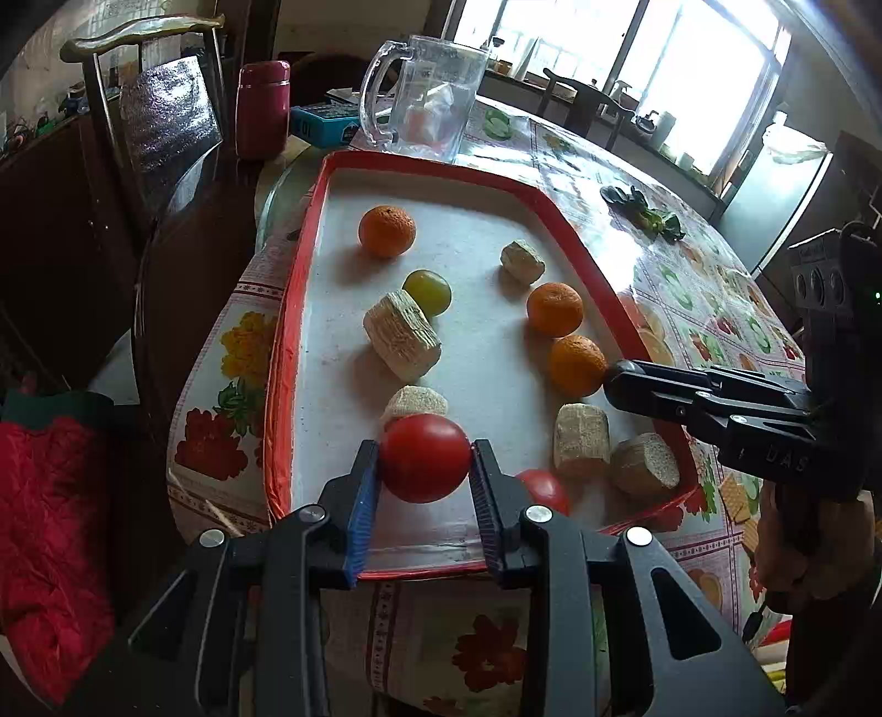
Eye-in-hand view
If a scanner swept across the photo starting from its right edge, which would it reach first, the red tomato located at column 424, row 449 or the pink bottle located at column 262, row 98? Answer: The red tomato.
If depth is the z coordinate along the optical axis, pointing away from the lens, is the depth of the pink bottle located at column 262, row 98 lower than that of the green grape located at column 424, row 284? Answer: No.
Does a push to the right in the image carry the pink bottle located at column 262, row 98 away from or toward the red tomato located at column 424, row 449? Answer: Toward.
